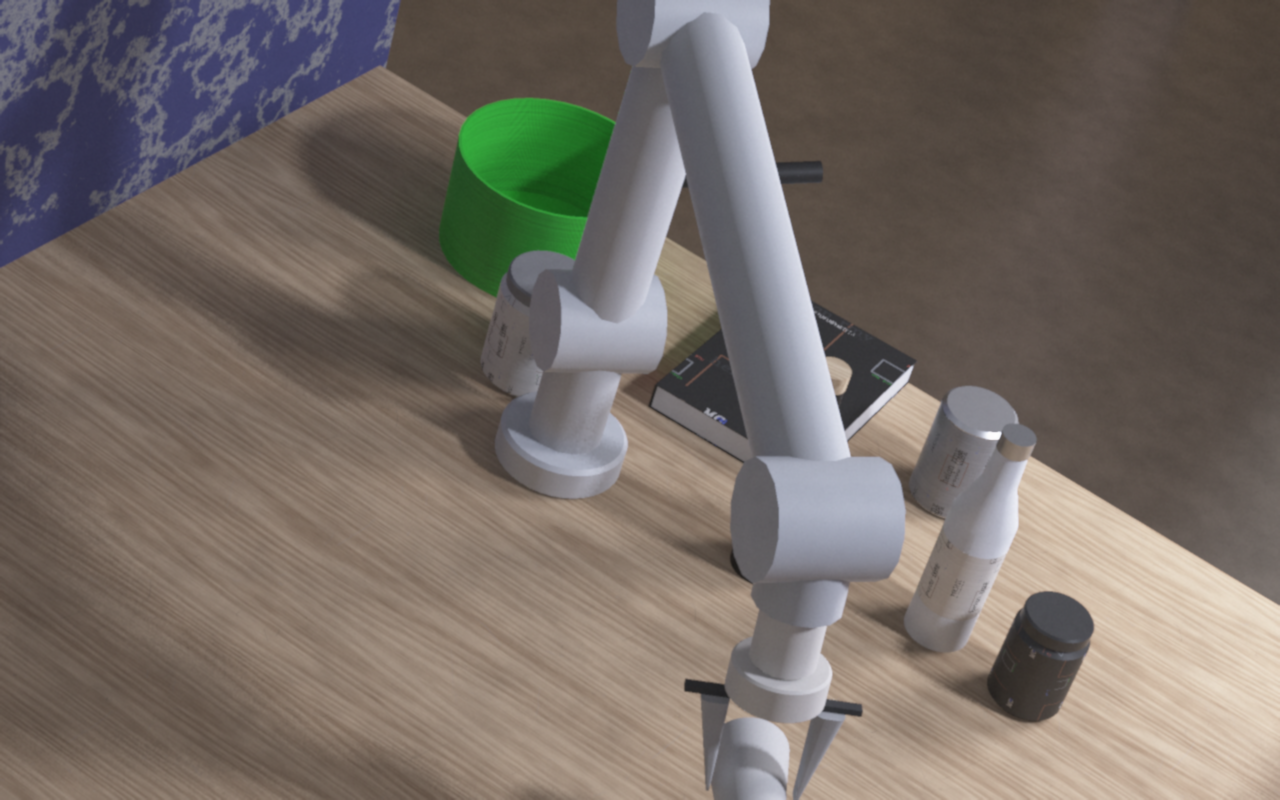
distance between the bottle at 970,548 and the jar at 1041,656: 11 centimeters.
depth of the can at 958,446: 252 centimeters.
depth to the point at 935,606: 241 centimeters.
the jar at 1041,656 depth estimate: 234 centimeters.
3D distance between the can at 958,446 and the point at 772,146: 178 centimeters.
